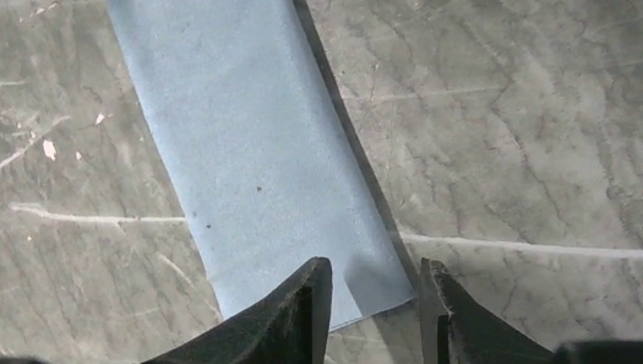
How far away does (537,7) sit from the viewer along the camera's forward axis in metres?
0.134

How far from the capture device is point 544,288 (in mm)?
135

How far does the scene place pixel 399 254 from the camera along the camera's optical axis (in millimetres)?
155

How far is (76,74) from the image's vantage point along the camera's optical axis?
0.212 m

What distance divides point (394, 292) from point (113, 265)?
112mm

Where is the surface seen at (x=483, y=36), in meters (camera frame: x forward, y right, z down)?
(0.141, 0.044, -0.039)

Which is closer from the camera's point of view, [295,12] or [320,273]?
[320,273]

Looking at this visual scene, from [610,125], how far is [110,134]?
0.169 meters

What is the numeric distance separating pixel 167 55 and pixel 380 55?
0.076 metres

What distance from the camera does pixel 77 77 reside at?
21.1 centimetres

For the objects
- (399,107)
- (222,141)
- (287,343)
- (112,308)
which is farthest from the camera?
(112,308)

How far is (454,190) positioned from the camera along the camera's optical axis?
0.479ft

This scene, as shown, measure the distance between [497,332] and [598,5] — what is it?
3.55 inches

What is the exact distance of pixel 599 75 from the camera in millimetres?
127

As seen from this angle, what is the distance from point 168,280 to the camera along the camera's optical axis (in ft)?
0.643

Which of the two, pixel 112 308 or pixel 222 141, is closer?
pixel 222 141

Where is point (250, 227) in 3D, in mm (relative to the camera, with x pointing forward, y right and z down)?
(178, -23, 15)

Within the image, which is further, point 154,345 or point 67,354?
point 67,354

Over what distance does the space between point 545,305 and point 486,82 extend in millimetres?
63

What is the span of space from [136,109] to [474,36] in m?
0.122

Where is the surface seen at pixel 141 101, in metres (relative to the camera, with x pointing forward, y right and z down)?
(0.194, -0.061, -0.027)

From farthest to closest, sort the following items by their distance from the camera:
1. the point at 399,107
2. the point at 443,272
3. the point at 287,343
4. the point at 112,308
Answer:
the point at 112,308 → the point at 399,107 → the point at 443,272 → the point at 287,343

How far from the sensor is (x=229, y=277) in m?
0.182
